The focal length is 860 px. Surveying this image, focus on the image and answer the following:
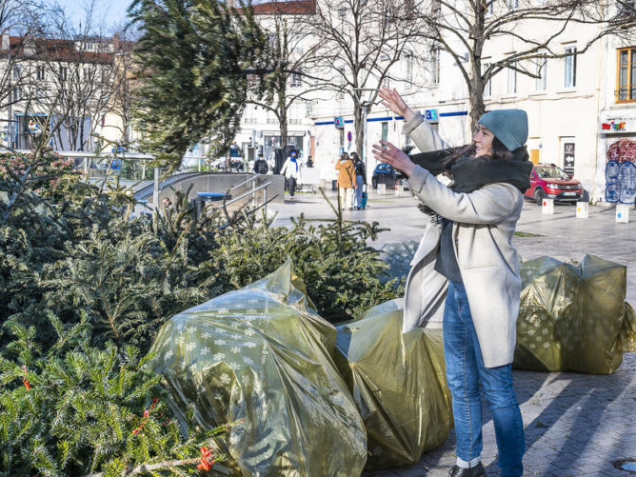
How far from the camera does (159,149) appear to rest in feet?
14.3

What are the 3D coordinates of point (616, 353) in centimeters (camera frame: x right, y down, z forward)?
(243, 94, 697)

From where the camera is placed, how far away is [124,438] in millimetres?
3172

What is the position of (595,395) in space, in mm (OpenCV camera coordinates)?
(2078, 1176, 6408)

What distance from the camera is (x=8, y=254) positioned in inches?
197

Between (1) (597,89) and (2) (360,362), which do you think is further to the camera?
(1) (597,89)

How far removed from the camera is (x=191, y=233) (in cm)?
635

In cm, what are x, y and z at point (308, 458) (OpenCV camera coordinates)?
(-4, 94, 366)

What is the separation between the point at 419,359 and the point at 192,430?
1724 mm

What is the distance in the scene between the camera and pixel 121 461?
3123 millimetres

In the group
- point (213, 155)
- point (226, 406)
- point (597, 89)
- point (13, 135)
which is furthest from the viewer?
point (597, 89)

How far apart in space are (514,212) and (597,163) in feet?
107

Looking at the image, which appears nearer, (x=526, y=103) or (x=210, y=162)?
(x=210, y=162)

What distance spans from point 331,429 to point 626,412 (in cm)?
299

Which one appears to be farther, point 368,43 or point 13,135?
point 368,43

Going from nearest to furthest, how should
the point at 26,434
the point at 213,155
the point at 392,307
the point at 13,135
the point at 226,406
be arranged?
the point at 26,434 < the point at 226,406 < the point at 213,155 < the point at 392,307 < the point at 13,135

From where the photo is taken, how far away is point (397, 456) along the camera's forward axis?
4759 millimetres

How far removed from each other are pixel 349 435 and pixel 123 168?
3781 mm

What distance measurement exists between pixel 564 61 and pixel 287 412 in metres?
35.2

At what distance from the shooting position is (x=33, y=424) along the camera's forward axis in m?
3.12

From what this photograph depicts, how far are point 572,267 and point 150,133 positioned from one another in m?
4.10

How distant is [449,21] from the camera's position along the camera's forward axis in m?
40.6

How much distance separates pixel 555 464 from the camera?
16.3 ft
